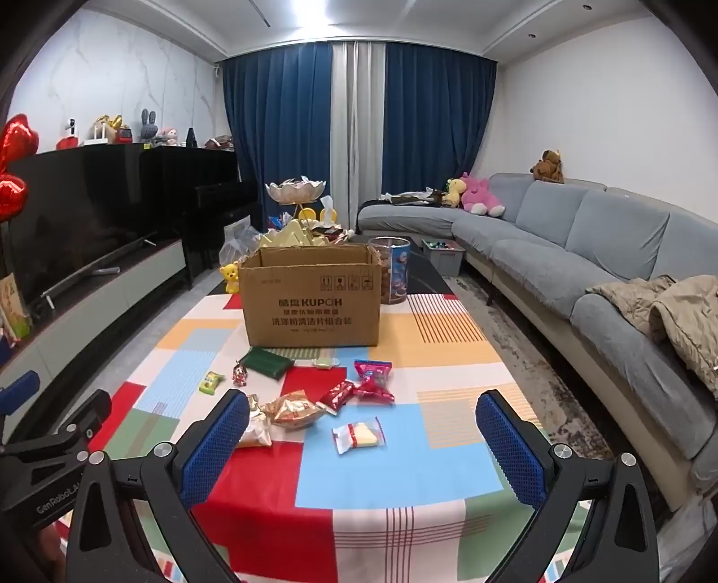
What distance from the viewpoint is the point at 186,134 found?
1877mm

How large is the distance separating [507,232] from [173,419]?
1.858 meters

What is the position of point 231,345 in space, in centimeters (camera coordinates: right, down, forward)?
(-25.1, 7.1, 48.5)

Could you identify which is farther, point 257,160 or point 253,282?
point 257,160

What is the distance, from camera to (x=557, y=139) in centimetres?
158.7

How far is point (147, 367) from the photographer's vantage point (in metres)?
0.401

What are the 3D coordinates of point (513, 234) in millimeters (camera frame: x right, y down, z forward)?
(958, -475, 1537)

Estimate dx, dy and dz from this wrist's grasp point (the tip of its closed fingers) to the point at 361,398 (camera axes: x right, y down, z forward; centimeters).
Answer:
(-0.3, 9.1, 24.8)

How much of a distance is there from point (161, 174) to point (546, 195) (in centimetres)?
284.6

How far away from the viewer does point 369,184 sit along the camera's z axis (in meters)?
2.727

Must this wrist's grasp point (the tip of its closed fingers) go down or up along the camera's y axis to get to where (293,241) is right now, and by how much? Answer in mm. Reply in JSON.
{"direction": "up", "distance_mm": 183}

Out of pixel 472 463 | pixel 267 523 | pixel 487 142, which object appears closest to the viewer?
pixel 267 523

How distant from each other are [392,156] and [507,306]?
1991mm

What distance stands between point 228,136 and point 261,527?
3310 mm

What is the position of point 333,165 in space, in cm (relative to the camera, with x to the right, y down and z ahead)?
(-30.3, -147.8, 256.9)

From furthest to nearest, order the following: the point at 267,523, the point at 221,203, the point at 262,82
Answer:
the point at 262,82, the point at 221,203, the point at 267,523

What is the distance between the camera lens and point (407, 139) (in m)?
2.505

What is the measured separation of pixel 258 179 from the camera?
8.426 feet

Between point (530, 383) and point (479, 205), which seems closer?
point (530, 383)

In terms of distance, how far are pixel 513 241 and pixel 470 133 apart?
1969 millimetres

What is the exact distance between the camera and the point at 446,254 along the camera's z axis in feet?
6.184

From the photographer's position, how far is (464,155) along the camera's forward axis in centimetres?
255.0

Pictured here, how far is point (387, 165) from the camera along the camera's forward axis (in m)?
2.637

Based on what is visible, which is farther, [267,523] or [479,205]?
[479,205]

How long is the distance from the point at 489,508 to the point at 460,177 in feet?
10.164

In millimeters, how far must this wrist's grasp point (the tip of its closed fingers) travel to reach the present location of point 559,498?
99

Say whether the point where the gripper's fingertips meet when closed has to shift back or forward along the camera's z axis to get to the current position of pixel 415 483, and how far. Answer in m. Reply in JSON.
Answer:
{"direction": "forward", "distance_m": 0.124}
